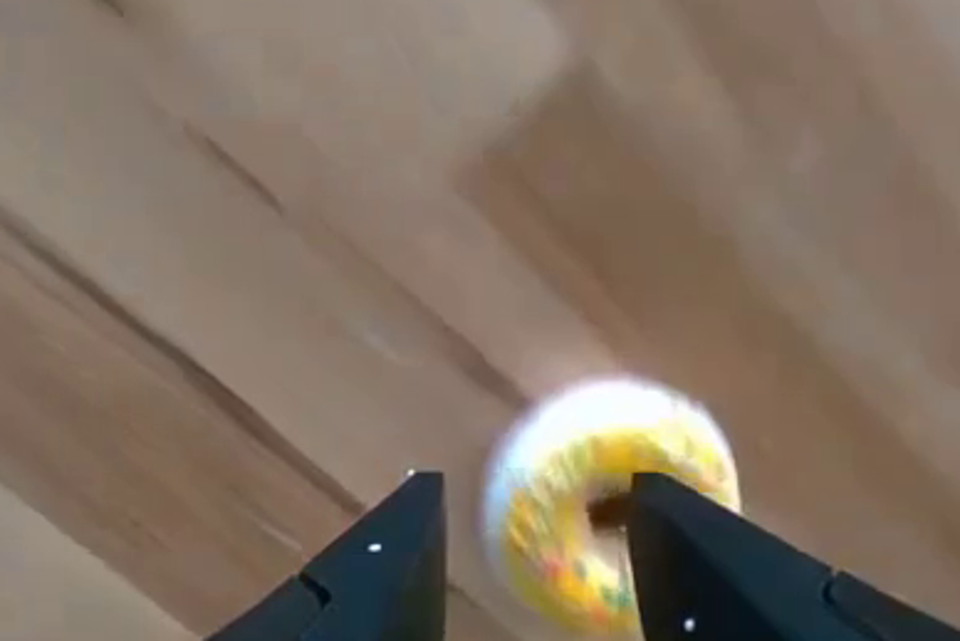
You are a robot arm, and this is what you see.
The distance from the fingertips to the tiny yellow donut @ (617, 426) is 3.5 cm.
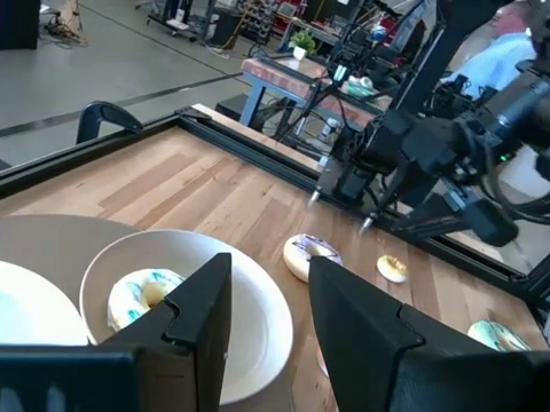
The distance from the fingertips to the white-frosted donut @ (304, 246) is 41.0 cm.
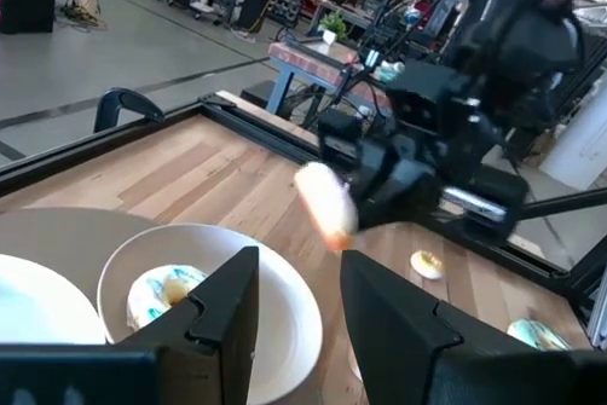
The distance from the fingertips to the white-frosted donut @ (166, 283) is 24.9 cm.
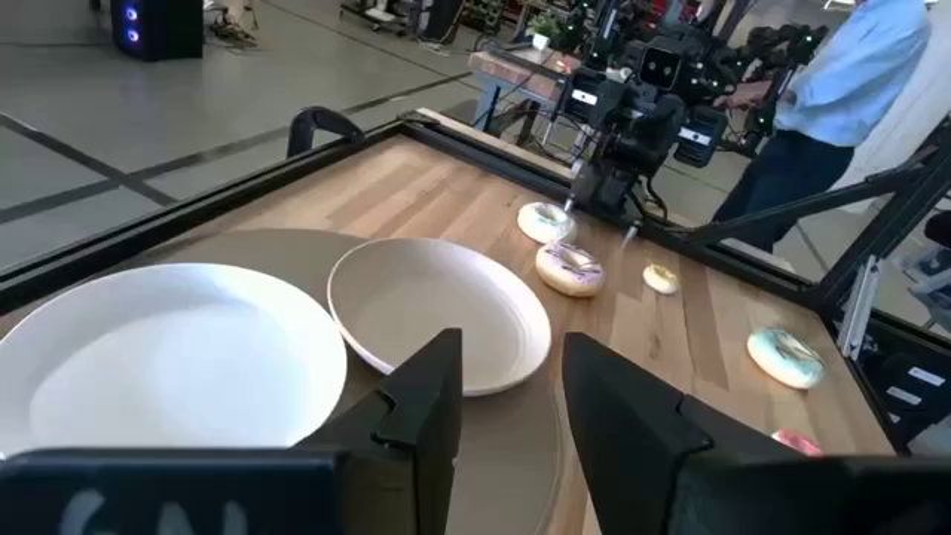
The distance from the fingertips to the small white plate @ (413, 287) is 37.4 cm.
